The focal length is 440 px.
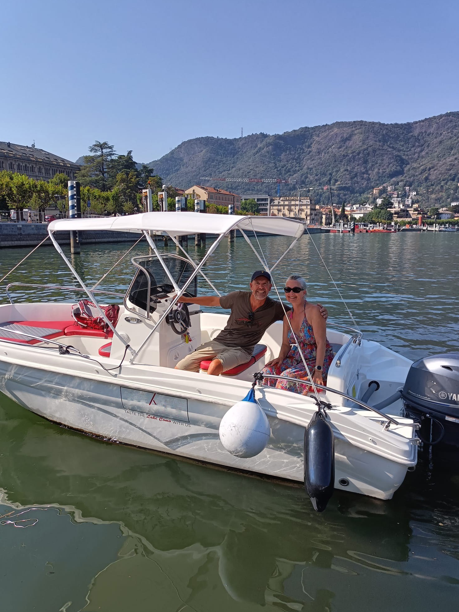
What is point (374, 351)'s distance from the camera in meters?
5.46

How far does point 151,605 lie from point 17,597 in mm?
907

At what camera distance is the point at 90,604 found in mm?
2880

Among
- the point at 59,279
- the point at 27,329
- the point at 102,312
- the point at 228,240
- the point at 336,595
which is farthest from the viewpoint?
the point at 228,240

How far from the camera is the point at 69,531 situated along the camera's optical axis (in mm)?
3591

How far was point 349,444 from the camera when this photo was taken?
3.48m

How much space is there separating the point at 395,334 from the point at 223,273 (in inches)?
496

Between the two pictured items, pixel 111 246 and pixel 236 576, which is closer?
pixel 236 576

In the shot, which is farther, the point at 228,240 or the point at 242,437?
the point at 228,240

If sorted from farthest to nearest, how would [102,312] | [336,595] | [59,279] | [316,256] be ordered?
[316,256], [59,279], [102,312], [336,595]

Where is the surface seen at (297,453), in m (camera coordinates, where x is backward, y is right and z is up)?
(-3.76, 0.59, -1.27)

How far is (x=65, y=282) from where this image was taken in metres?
17.7

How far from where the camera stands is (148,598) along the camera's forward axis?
293 centimetres

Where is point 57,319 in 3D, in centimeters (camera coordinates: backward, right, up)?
(-730, -287, -22)

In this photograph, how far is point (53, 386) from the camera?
4.75 metres

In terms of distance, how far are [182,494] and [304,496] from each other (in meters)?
1.13

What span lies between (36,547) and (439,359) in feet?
12.3

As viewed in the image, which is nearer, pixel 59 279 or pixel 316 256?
pixel 59 279

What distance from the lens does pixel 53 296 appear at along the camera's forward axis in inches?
541

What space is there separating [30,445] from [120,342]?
160cm

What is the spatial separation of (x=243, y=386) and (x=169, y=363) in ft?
3.94

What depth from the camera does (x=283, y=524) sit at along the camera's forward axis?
3677 millimetres

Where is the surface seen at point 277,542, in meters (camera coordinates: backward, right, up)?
(-3.48, 0.38, -1.89)
